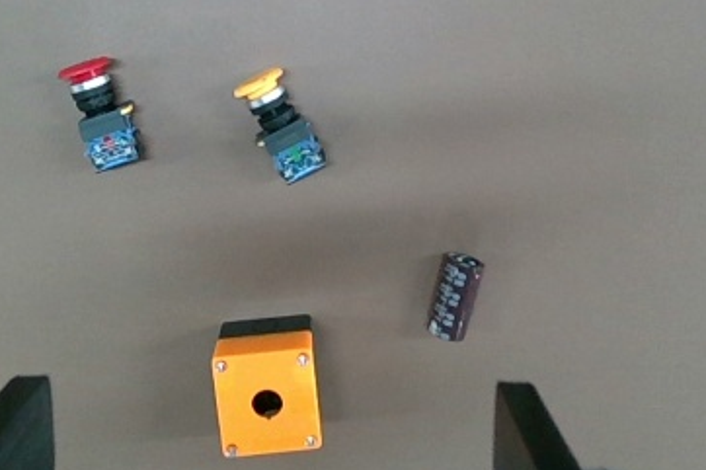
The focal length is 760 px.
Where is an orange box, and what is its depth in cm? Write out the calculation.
Location: (262, 355)
Edges: (259, 321), (272, 453)
Apparent span = √((272 - 259)² + (453 - 321)²) = 133 px
True span ≈ 9.5 cm
Depth = focal length × true span / apparent span = 760 × 9.5 / 133 = 54.3 cm
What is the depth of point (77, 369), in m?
0.593
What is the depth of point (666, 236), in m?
0.591
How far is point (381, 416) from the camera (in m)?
0.608
